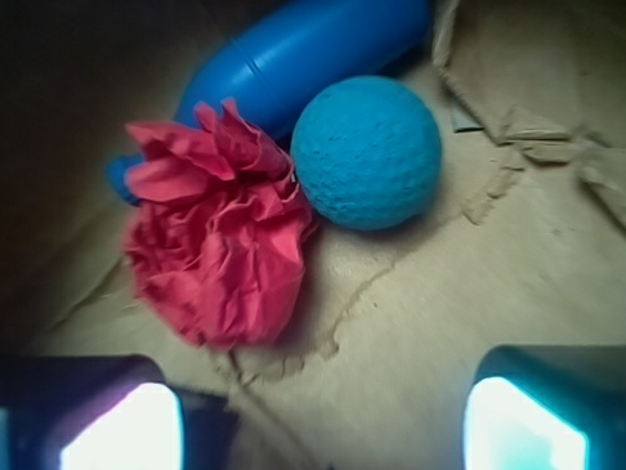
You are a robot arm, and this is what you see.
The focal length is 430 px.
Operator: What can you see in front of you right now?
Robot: Some red paper, a round blue ball and a smooth blue object are lying close together on a torn, cardboard-like surface, with bright gripper tips at the bottom of the view.
Operator: Say the depth of the teal ball seen at [367, 152]. (in m) Number only.
Robot: 0.101
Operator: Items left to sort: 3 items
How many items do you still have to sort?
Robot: I still have 3 items to sort.
Operator: Say whether the spot at pixel [12, 241] sits closer to the lens than the red paper seen at [218, 241] does.
Robot: no
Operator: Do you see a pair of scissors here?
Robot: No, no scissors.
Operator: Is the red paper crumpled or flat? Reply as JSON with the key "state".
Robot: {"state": "crumpled"}
